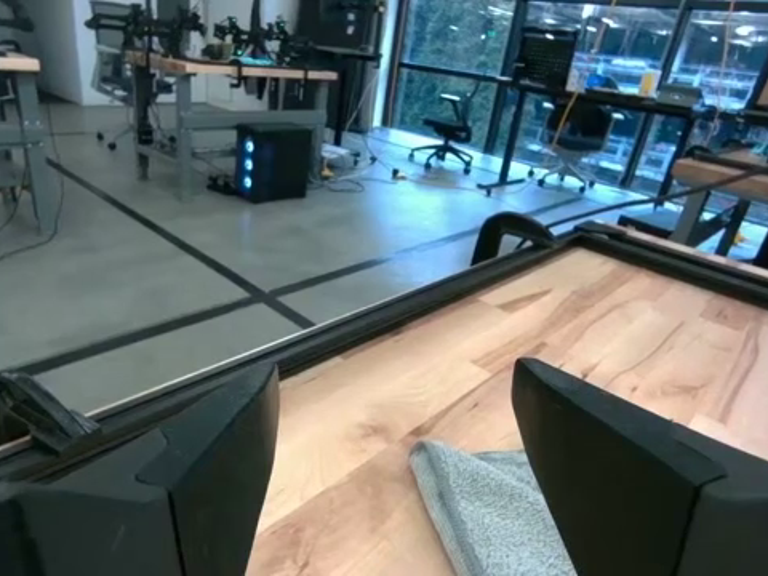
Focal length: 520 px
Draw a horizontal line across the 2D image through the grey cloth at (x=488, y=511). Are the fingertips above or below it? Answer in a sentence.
The fingertips appear above the grey cloth at (x=488, y=511) in the 2D image.
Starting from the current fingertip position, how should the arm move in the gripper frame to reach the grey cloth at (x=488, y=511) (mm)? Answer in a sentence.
To land the fingertips on the grey cloth at (x=488, y=511), translate the gripper 64mm to the right, 143mm down and 118mm forward.
